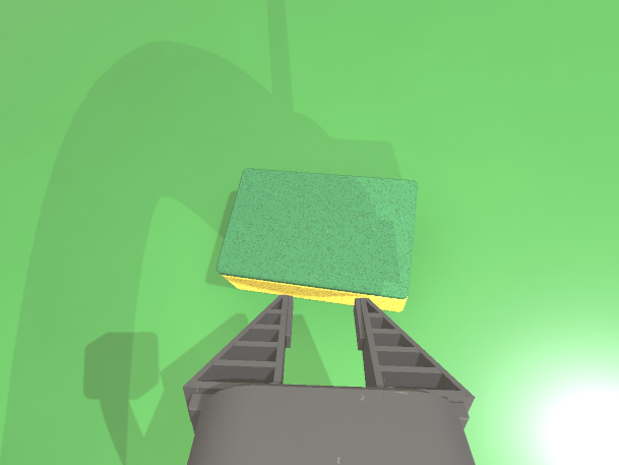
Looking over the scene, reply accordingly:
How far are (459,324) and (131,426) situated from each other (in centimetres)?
20.7

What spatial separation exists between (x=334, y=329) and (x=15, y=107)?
36.7 centimetres

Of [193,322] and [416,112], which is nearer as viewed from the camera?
[193,322]

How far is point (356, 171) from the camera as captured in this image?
0.913 feet

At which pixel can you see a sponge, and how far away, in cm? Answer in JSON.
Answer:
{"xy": [321, 237], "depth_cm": 22.0}

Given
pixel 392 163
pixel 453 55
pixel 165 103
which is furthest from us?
pixel 165 103

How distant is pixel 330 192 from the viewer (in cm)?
23.1

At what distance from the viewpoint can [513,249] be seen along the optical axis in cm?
23.9

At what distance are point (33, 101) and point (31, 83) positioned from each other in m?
0.025

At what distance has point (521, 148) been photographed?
266mm

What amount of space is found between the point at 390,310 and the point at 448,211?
7.9 centimetres

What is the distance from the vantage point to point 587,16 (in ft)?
0.996

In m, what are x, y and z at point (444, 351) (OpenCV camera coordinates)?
(0.078, 0.069, 0.221)

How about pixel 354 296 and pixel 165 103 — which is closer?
pixel 354 296

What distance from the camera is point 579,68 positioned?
28.5 centimetres

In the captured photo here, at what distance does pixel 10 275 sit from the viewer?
0.286 metres

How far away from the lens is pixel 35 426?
0.238 meters

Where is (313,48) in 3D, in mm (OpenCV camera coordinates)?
(4, -160, 335)
